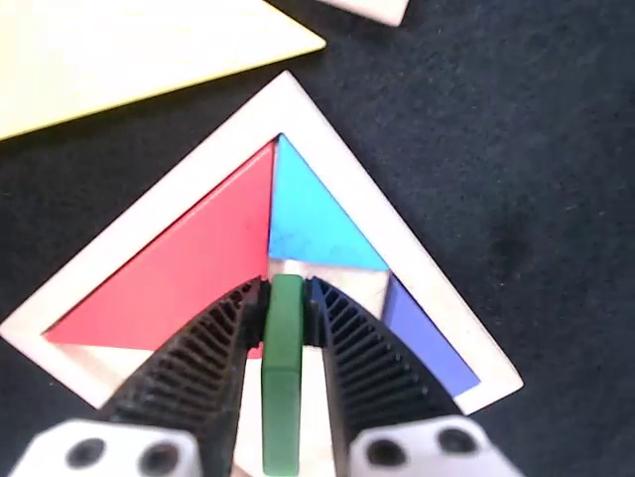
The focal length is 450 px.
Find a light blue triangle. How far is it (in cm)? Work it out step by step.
Pixel: (313, 232)
Edge pixels: (269, 254), (335, 201)
Apparent span = √((335 − 269)² + (254 − 201)²) = 85 px
Real span ≈ 2.5 cm
Depth = focal length × real span / apparent span = 450 × 2.5 / 85 = 13.2 cm
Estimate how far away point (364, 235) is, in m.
0.13
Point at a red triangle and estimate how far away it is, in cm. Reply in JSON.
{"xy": [190, 262], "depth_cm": 13.5}
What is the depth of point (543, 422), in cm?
17.1
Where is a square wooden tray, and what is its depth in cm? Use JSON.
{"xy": [180, 178], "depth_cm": 12.5}
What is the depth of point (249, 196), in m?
0.13
